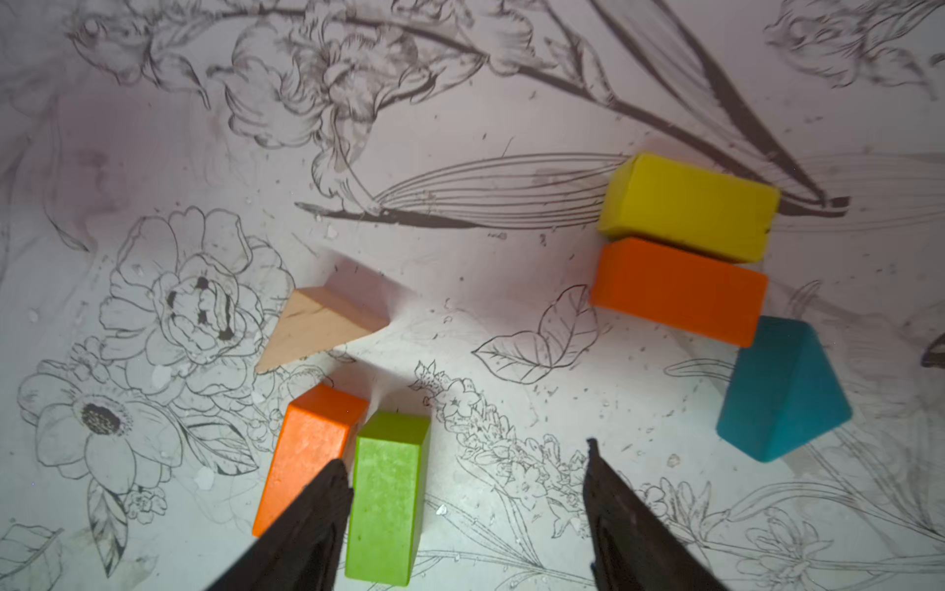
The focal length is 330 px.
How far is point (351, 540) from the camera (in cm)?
14.8
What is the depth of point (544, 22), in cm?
16.8
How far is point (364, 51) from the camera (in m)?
0.17
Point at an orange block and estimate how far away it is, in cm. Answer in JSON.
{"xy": [684, 290], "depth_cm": 14.1}
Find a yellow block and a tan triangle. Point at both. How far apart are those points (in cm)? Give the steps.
Yellow block: at (684, 206), depth ≈ 14.0 cm
Tan triangle: at (320, 321), depth ≈ 14.7 cm
Difference across the image ≈ 16.3 cm
Depth difference = 14.7 - 14.0 = 0.7 cm
Straight-line distance = √(difference across the image² + depth difference²) = √(16.3² + 0.7²) = 16.3 cm
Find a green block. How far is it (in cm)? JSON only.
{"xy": [392, 448], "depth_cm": 14.6}
